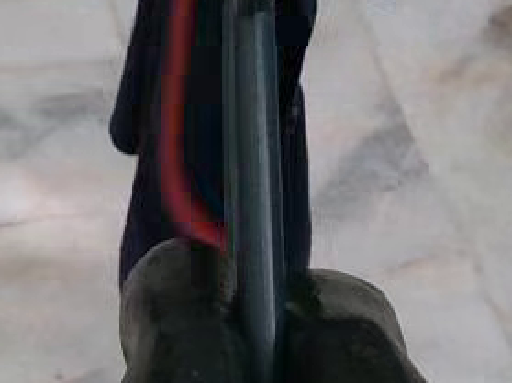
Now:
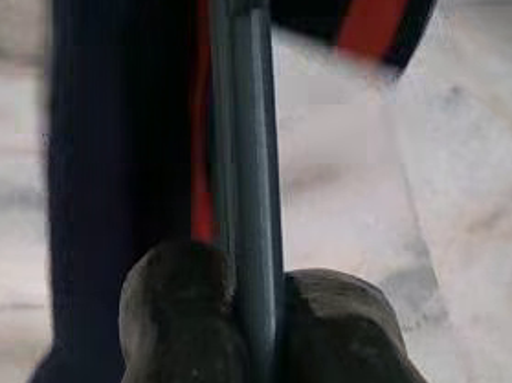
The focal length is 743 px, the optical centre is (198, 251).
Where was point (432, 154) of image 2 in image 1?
[393, 11]
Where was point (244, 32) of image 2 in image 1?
on the gripper
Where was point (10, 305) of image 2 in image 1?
out of view
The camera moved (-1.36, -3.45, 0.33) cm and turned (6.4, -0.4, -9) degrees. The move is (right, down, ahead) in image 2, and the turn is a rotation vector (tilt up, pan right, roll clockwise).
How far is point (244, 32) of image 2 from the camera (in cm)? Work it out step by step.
Same point in image 1: it moves with the camera, so can't triangulate
Estimated depth ≈ 8.4 cm
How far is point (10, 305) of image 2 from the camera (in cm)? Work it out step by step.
Same point in image 1: out of view, so can't triangulate
Estimated depth ≈ 87.0 cm
